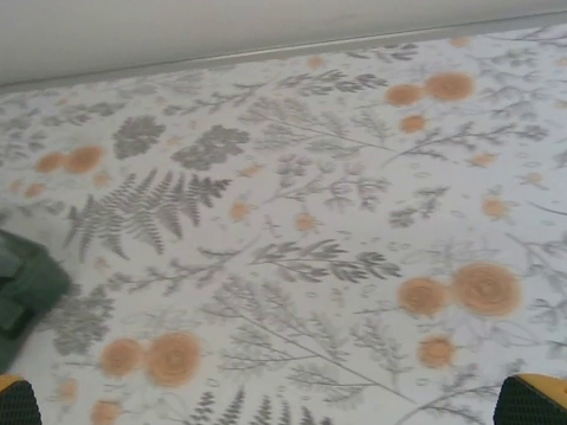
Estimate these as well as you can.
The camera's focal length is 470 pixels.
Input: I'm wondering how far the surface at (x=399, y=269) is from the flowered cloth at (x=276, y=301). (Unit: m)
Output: 0.089m.
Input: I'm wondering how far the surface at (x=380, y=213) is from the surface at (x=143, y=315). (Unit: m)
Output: 0.195m.
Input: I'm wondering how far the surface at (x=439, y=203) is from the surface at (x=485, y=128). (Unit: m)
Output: 0.086m.
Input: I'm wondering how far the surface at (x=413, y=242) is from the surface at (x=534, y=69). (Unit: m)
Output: 0.210m.
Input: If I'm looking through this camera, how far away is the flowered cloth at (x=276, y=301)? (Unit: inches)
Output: 13.1in.
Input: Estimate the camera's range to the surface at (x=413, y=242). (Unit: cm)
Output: 33.9cm.
